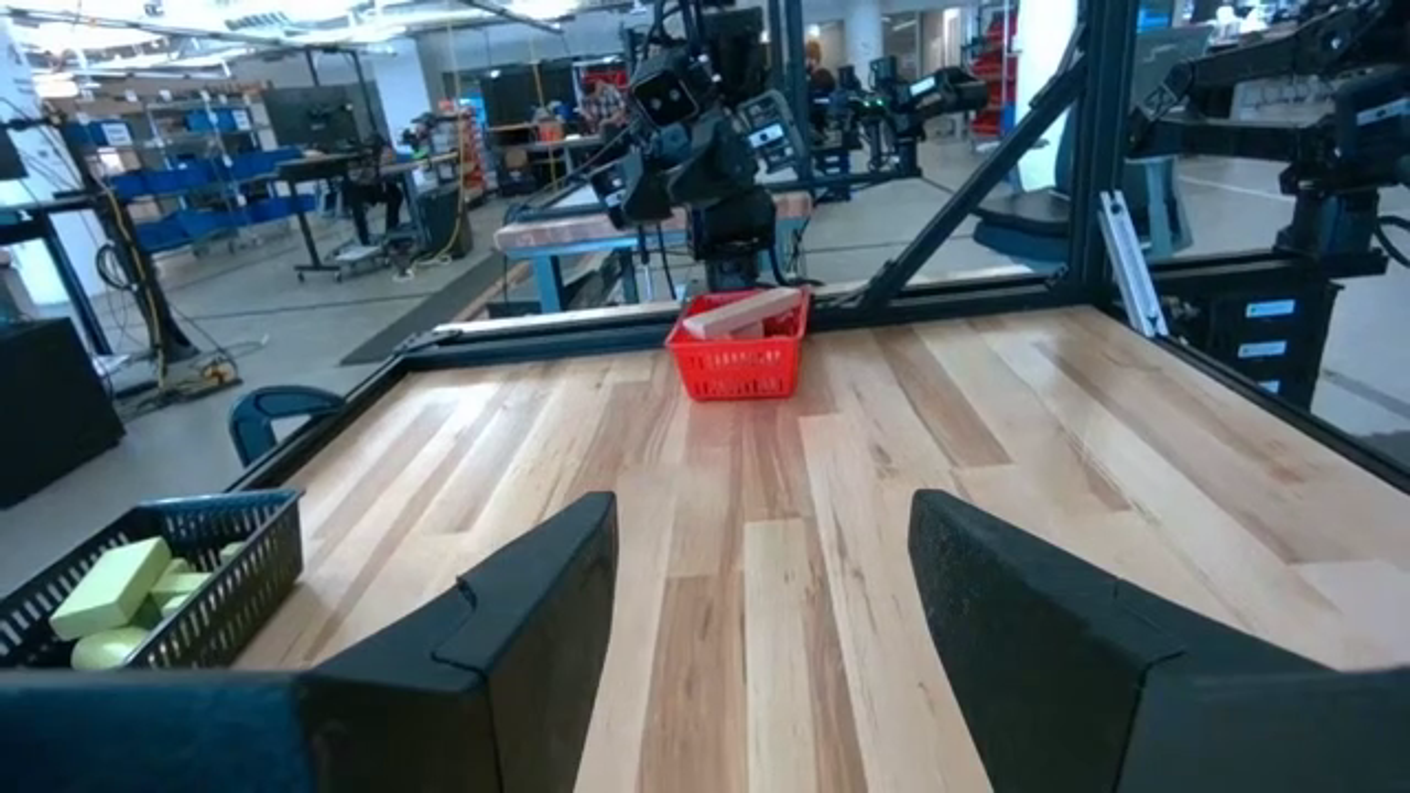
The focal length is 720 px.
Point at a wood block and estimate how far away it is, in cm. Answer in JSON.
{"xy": [717, 322], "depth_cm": 65.2}
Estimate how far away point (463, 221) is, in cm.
416.6
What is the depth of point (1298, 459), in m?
0.43
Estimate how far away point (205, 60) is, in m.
3.51
